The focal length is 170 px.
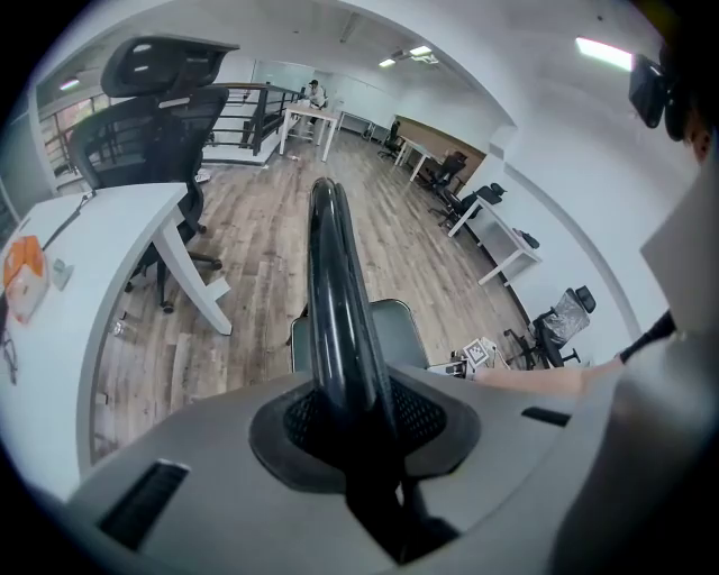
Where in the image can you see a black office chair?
(157, 112)

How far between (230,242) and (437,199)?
13.210ft

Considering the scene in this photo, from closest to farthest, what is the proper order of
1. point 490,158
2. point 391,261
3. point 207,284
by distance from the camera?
point 207,284 < point 391,261 < point 490,158

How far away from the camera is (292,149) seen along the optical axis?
7.865ft

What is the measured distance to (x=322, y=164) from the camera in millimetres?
2362

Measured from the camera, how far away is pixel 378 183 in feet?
8.686

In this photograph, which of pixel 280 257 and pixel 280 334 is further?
pixel 280 257

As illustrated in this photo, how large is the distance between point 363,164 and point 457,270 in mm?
2788

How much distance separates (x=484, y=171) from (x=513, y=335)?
2934mm

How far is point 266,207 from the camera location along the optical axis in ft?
4.474

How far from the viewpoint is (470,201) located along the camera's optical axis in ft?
7.901

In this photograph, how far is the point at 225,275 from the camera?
90.2 cm

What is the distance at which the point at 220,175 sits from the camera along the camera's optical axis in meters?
1.412

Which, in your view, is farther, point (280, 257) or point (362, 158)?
point (362, 158)

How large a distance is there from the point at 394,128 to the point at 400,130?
3.721 ft

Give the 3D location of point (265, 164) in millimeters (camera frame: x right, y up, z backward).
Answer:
(-1245, 1603, -1816)

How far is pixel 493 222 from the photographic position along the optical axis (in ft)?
8.330

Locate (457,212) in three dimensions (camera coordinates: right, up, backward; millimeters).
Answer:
(1618, 1189, -2457)
